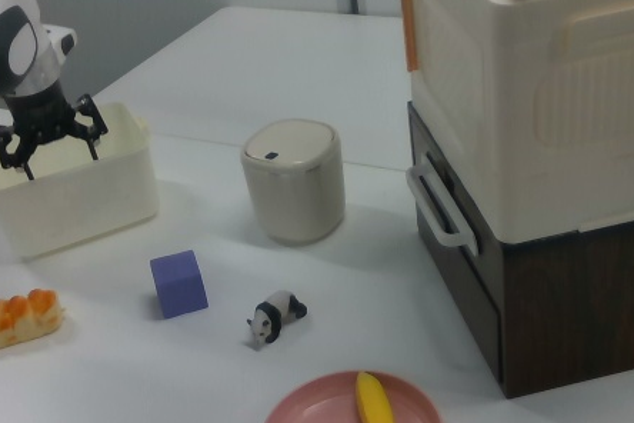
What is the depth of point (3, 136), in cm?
117.7
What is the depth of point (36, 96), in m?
1.135
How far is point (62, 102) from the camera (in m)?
1.172
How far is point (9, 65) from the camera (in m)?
0.993
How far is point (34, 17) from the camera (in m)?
1.071
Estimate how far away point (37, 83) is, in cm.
111.4
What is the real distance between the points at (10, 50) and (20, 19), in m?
0.048
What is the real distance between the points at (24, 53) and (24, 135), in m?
0.196
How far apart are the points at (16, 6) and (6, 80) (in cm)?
9.6
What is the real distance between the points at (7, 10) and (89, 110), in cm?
22.6
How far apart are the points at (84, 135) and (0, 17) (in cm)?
26.8
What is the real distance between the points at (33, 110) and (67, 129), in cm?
7.3
